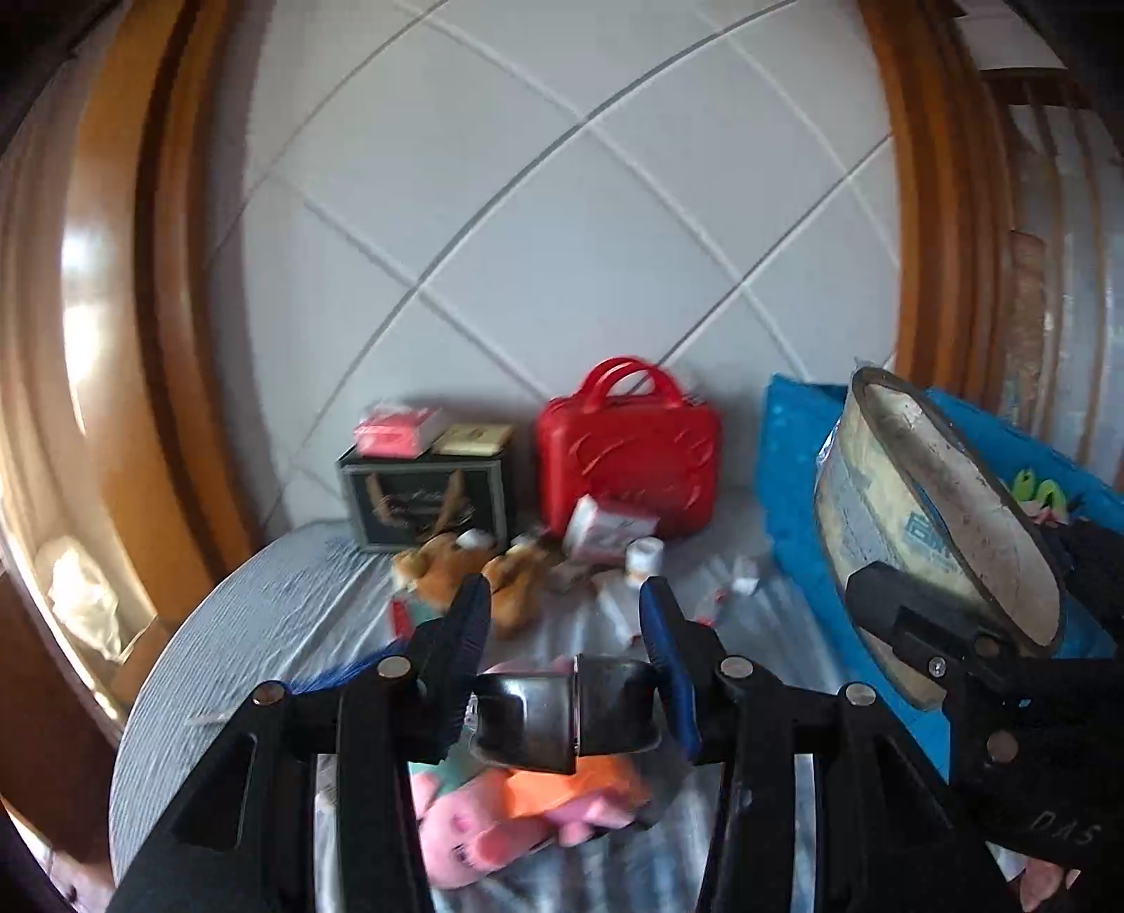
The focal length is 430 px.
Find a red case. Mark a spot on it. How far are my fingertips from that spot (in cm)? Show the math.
Where the fingertips would meet: at (558, 583), depth ≈ 13.1 cm
Red case: at (645, 451), depth ≈ 61.8 cm
Forward = object depth - fingertip depth = 61.8 - 13.1 = 48.7 cm
Right of the fingertips ≈ 12.7 cm
Down from the fingertips ≈ -6.3 cm
Total distance = √(forward² + right² + down²) = √(48.7² + 12.7² + (-6.3)²) = 50.7 cm
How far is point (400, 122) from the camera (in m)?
0.529
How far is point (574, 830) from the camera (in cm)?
23.2
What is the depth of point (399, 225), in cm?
60.9
